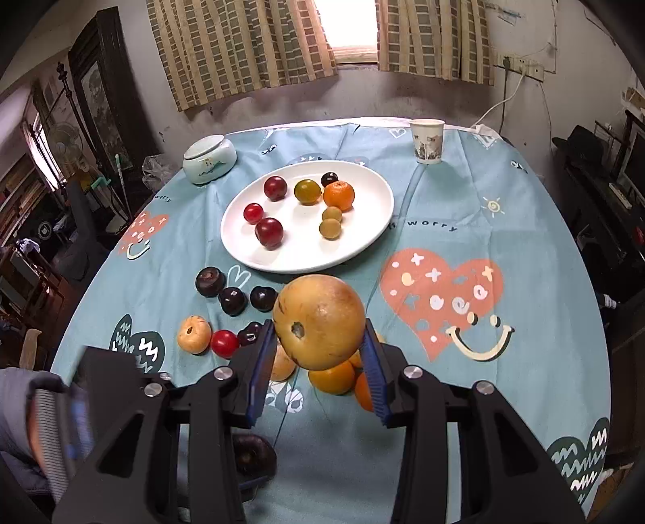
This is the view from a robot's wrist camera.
Straight-line distance, the point at <171, 136> to the point at <269, 298> in m? Tell me briefly.
Answer:
Roughly 1.61 m.
Given the point at <277, 357> and the point at <171, 136>, return the one closer to the camera. Tell me briefly.
Answer:
The point at <277, 357>, I think.
From where the camera stands, is the point at <338, 187> or the point at <269, 298> closer? Tell me briefly.
Answer:
The point at <269, 298> is nearer the lens.
Does the camera see the point at <255, 238> at a greater distance than the point at <356, 363>? Yes or no?
Answer:
yes
